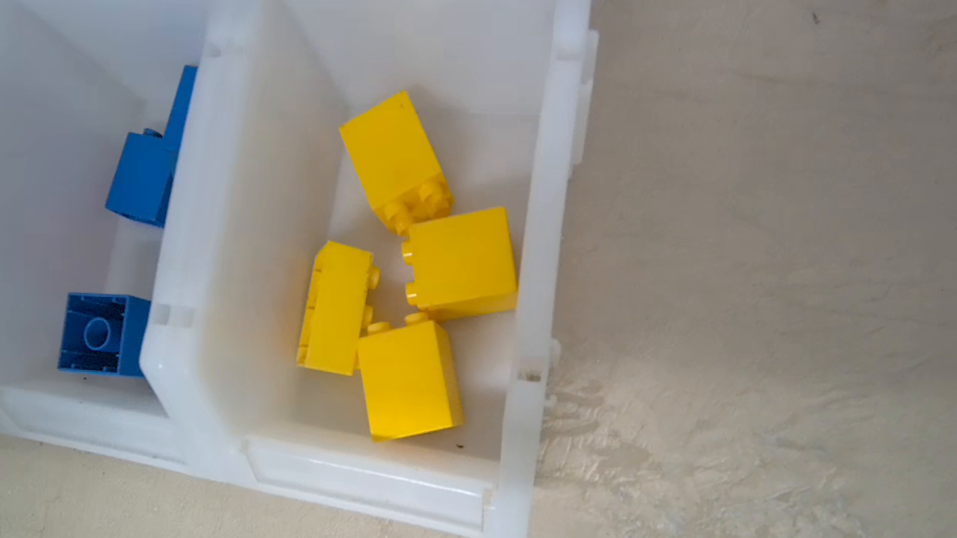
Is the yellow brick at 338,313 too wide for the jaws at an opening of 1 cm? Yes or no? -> yes
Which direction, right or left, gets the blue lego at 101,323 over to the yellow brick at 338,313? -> right
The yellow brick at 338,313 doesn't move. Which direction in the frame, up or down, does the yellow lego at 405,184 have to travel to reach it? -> down
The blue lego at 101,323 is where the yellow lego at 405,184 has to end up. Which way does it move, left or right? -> left
